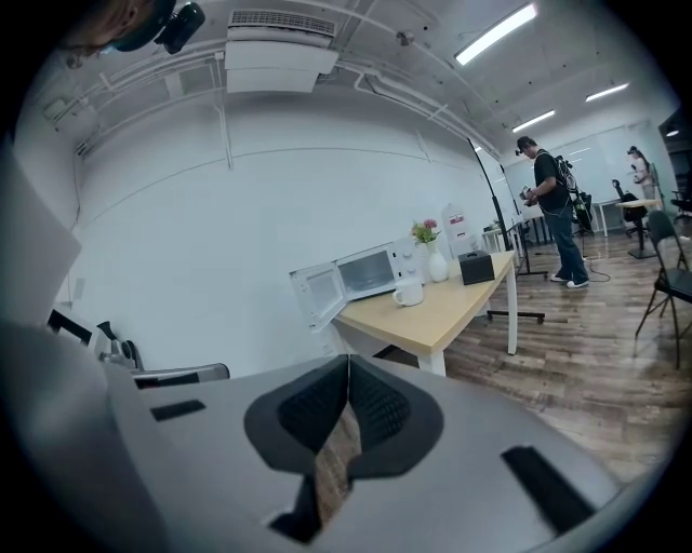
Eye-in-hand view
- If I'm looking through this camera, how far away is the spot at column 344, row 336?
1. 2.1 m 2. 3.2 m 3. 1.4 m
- 3.
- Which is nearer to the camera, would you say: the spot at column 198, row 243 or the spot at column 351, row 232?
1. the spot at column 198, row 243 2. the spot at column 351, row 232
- 1.
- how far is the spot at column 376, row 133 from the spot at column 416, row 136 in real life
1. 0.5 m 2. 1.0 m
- 2.
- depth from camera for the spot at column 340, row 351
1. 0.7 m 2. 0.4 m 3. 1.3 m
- 3.
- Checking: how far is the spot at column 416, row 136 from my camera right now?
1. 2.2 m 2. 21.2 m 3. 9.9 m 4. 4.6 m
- 1.
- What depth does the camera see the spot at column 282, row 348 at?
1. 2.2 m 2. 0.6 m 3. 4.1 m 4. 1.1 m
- 4.
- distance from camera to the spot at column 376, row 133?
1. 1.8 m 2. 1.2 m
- 1.
